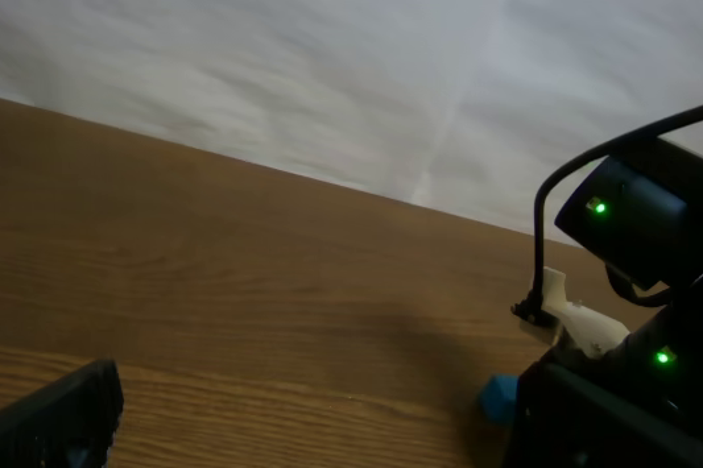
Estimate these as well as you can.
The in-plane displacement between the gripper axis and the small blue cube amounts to 0.130 m right and 0.196 m down.
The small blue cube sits 0.340 m from the camera.
